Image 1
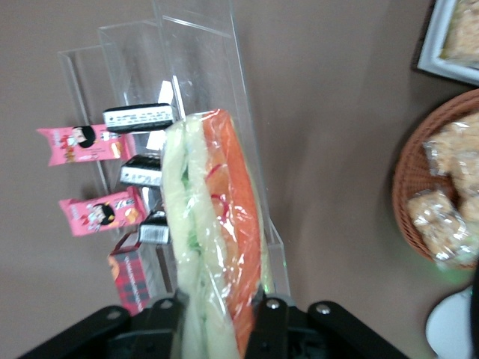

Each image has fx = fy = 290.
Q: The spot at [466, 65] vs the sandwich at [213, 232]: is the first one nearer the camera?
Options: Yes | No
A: No
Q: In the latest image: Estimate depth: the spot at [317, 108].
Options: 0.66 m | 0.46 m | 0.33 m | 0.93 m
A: 0.46 m
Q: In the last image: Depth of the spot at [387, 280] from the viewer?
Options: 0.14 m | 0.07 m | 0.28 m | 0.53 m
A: 0.53 m
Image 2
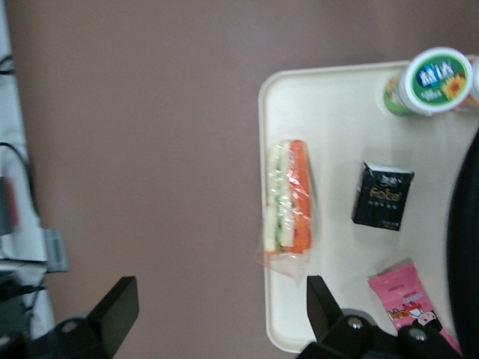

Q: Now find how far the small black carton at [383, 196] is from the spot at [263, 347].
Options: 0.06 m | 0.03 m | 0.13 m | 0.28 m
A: 0.28 m
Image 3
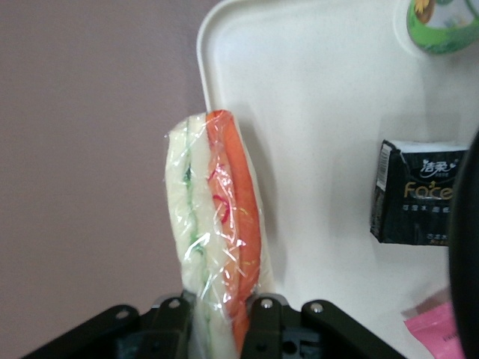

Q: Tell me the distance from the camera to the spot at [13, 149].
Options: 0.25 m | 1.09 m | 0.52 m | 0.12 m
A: 0.25 m
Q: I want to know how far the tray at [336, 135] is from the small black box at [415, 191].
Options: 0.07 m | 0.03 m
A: 0.07 m
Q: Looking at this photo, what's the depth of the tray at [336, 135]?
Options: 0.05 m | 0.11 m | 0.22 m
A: 0.22 m
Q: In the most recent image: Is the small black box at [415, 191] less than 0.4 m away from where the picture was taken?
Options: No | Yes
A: Yes
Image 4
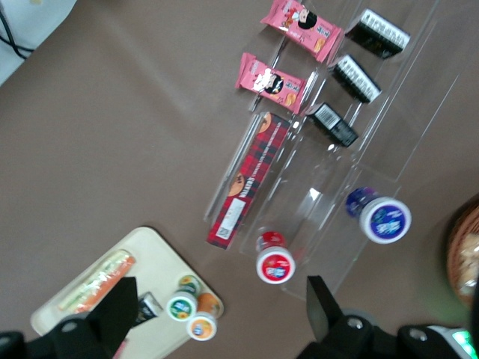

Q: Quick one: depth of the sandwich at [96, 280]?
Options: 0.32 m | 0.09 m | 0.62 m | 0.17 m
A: 0.62 m
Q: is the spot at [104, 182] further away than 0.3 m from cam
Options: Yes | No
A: Yes
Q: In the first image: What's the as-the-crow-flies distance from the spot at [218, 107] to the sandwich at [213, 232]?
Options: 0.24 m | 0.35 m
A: 0.35 m
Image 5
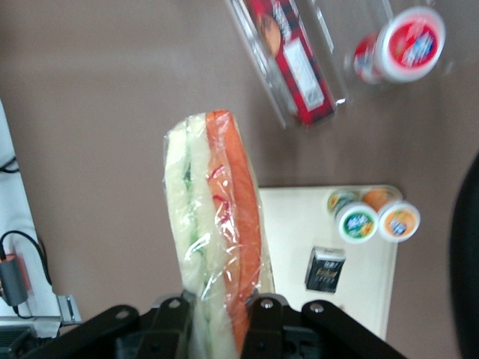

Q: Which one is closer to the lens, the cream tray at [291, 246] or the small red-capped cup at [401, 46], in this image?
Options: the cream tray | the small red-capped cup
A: the small red-capped cup
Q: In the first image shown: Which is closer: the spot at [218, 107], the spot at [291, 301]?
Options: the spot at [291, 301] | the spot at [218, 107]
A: the spot at [291, 301]
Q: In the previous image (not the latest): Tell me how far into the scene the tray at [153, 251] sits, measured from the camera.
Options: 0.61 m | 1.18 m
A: 0.61 m
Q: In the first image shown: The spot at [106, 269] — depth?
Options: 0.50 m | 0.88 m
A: 0.50 m
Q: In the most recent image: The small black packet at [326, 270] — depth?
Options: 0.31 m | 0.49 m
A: 0.49 m
